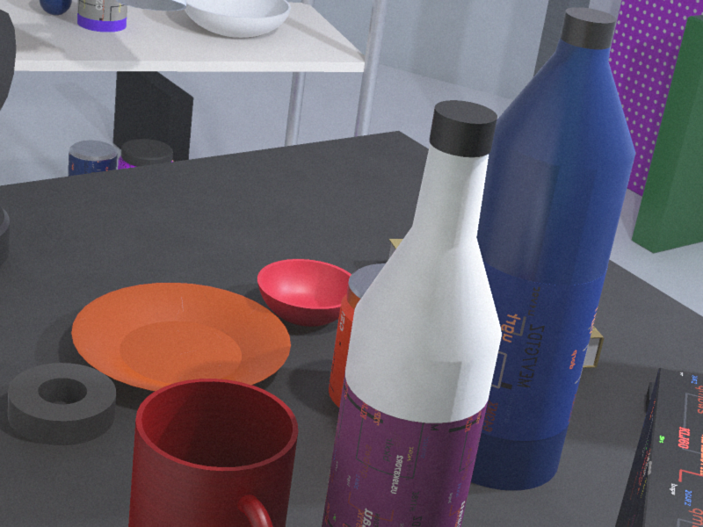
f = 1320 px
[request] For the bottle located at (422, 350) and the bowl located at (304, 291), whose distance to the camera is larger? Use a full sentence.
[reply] Of the bottle located at (422, 350) and the bowl located at (304, 291), the more distant from the viewpoint is the bowl.
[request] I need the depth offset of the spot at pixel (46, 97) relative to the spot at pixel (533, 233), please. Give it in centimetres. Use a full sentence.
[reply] From the viewpoint, the spot at pixel (46, 97) is farther than the spot at pixel (533, 233) by approximately 238.2 cm.
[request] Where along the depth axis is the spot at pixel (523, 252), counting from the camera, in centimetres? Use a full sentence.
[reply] From where the picture was taken, the spot at pixel (523, 252) is about 79.6 cm away.
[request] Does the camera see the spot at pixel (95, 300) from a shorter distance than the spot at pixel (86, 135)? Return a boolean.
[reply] true
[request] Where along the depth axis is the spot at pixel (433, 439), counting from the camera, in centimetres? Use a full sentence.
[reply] From the lens, the spot at pixel (433, 439) is about 66.2 cm away.
